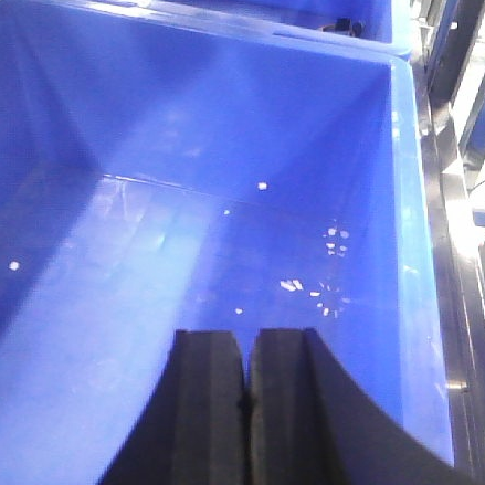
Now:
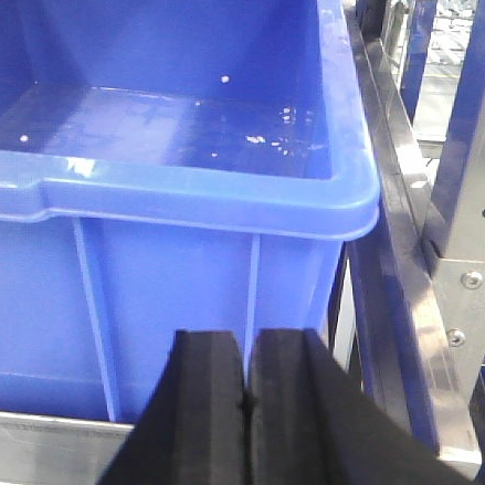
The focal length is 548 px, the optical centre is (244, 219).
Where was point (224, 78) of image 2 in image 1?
[262, 185]
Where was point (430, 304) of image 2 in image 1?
out of view
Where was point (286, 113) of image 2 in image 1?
[332, 236]
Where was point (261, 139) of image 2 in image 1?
[297, 285]
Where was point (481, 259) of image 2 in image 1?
out of view
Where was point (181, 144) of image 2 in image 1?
[201, 287]
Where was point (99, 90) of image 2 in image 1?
[115, 180]
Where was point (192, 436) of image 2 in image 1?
on the gripper
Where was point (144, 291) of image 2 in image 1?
out of view
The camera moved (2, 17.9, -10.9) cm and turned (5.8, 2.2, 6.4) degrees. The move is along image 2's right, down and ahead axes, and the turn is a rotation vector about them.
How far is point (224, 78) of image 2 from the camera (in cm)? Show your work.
Match in image 1: (262, 185)
Lens distortion: small
With the camera's turn undone = (262, 185) rotated by (-5.8, -2.2, -6.4) degrees = (240, 240)
Disparity in y = 240 - 78 = 162 px
Pixels from centre = 240 - 219 = 21 px
Depth = (focal length * move down - pixels from centre * move ahead) / disparity = (548 * 17.9 - 21 * (-10.9)) / 162 = (9809.2 - (-228.9)) / 162 = 10038.1 / 162 = 62.0 cm
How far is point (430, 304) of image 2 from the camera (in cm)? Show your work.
Match in image 1: out of view, so can't triangulate
Estimated depth ~ 35.4 cm
